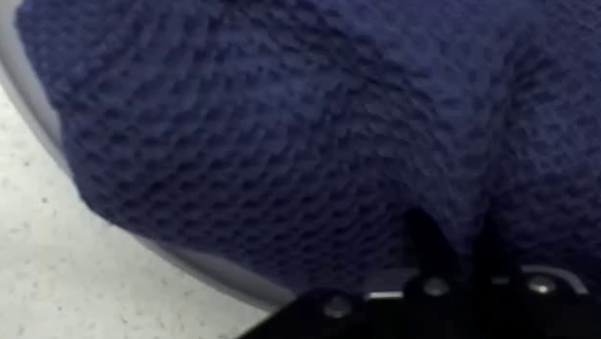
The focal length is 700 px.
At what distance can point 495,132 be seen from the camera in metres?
0.136

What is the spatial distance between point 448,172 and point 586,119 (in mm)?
33

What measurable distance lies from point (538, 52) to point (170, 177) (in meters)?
0.079

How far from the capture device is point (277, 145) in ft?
0.463

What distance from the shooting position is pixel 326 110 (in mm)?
141

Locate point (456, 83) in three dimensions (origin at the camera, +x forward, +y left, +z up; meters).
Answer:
(0.132, -0.029, 0.016)

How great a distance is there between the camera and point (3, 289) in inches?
8.80

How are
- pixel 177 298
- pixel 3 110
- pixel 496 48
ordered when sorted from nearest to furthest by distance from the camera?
pixel 496 48
pixel 3 110
pixel 177 298

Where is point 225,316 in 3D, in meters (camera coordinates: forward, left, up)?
(0.230, 0.024, -0.048)

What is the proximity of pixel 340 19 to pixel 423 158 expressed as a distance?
0.032 meters

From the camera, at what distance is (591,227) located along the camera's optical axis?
0.143 metres

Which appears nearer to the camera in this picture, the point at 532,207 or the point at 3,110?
the point at 532,207

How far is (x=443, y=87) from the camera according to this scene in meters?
0.132

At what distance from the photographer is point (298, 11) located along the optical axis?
13.7 cm

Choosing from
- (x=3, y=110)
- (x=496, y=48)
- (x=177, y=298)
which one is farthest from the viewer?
(x=177, y=298)

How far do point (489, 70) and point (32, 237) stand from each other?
5.93 inches

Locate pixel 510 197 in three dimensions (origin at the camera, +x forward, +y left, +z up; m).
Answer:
(0.144, -0.043, -0.006)

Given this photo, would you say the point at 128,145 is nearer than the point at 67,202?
Yes

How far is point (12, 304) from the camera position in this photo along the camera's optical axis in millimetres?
225

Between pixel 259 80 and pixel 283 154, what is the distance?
0.015 m

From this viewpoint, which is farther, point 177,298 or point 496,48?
point 177,298

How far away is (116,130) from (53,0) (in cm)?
3.1

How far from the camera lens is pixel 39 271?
22.2 centimetres
